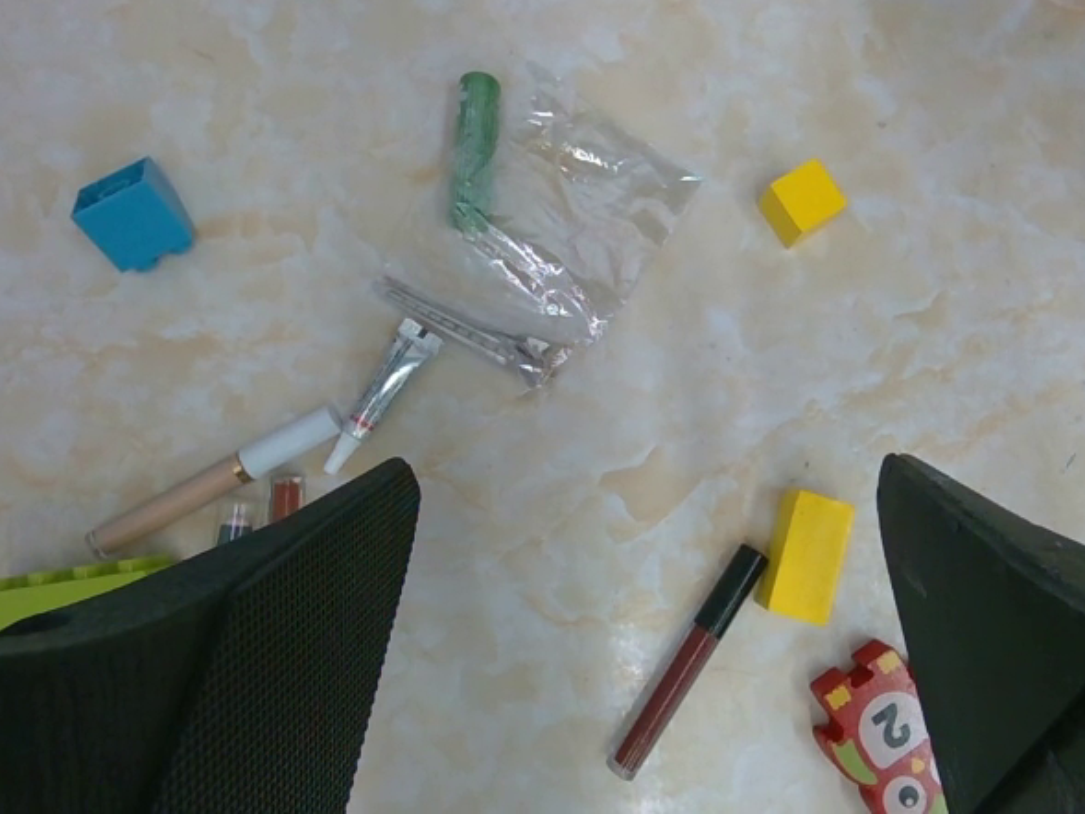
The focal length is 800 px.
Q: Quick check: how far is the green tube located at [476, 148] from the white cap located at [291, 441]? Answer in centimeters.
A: 14.4 centimeters
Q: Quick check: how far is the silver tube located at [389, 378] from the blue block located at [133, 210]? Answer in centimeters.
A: 12.0 centimeters
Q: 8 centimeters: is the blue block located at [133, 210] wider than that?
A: no
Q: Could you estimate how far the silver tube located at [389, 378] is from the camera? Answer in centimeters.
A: 33.0 centimeters
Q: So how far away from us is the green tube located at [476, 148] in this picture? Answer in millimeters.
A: 341 millimeters
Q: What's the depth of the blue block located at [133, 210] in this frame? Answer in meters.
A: 0.314 meters
